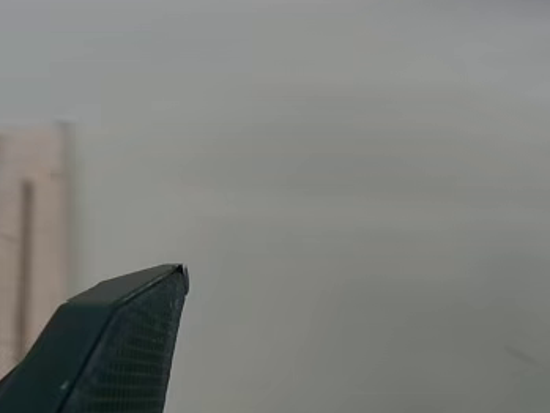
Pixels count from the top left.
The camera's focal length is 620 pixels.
The image puts pixel column 182, row 273 at a depth of 10.3 centimeters.
The distance from the camera to pixel column 92, row 327 is 7.2 centimeters.
Of pixel column 16, row 251 and pixel column 76, row 158, the camera is farther from pixel column 76, row 158.
The camera is separated from pixel column 71, row 264 by 17.5 centimeters.
Of pixel column 5, row 339 and pixel column 133, row 300, the camera is closer to pixel column 133, row 300.
distance from pixel column 92, row 327 to pixel column 76, row 158 is roughly 14.8 centimeters
